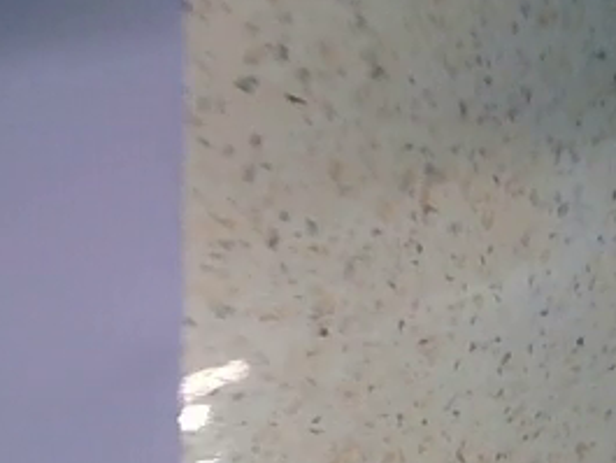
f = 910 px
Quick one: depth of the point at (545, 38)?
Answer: 23 cm
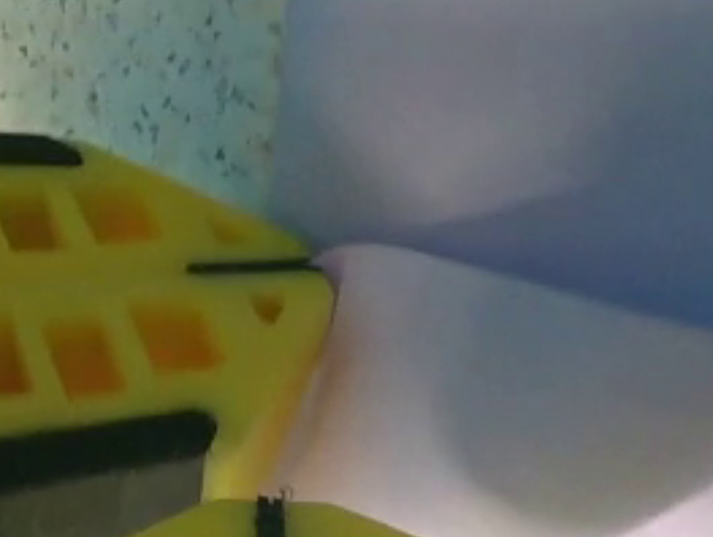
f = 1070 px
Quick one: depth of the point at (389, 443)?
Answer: 14 cm
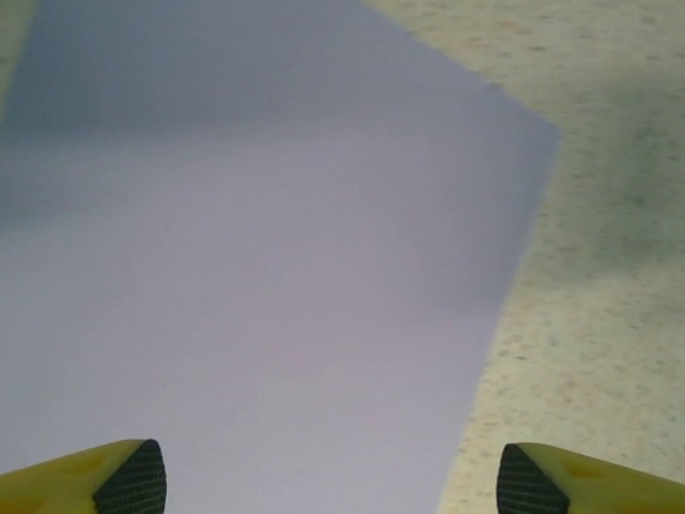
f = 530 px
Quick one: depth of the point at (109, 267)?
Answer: 15 cm
